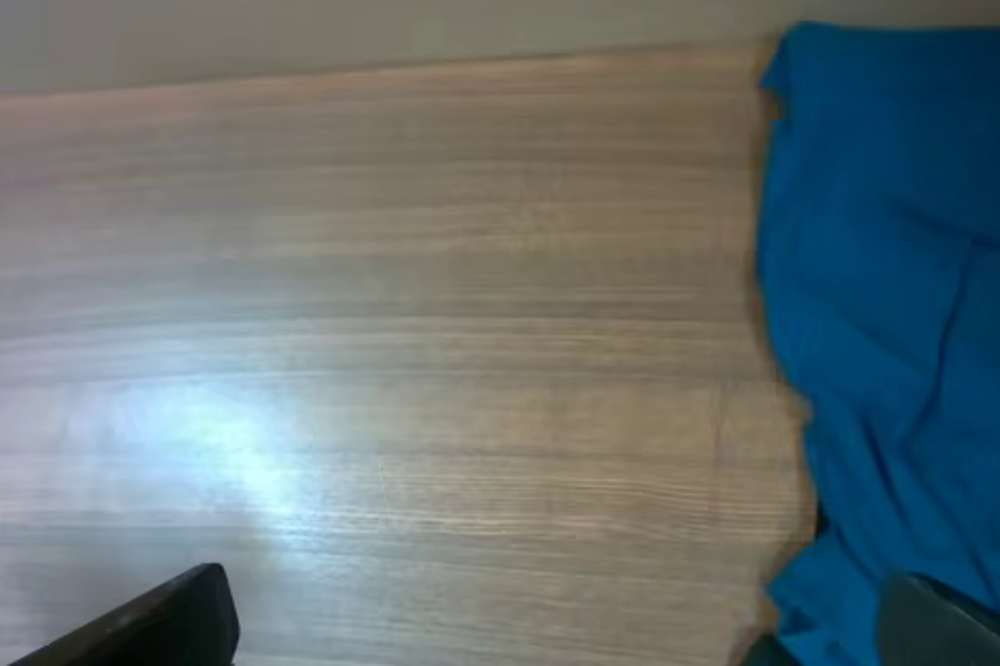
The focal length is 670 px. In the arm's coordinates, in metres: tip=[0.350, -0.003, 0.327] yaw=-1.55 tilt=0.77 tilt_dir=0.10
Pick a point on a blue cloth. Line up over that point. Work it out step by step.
Blue cloth: at (953, 247)
Where the gripper would land: (613, 590)
Error right in the image ≈ 0.229 m
Error up in the image ≈ 0.214 m
Image right, in the arm's axes = (cos(yaw), sin(yaw)) = (cos(-1.55), sin(-1.55)) = (0.021, -1.000)
Image up, in the arm's axes = (-sin(yaw), cos(yaw)) = (1.000, 0.021)
Move = error right × image right + error up × image up = 0.229 × (0.021, -1.000) + 0.214 × (1.000, 0.021) = (0.219, -0.225) m
Target = tip + move = (0.350, -0.003) + (0.219, -0.225) = (0.569, -0.228) m
Length of the move = √(0.219² + (-0.225)²) = 0.314 m
Lined up already (within 0.02 m)? 0.314 ≥ 0.02, so no
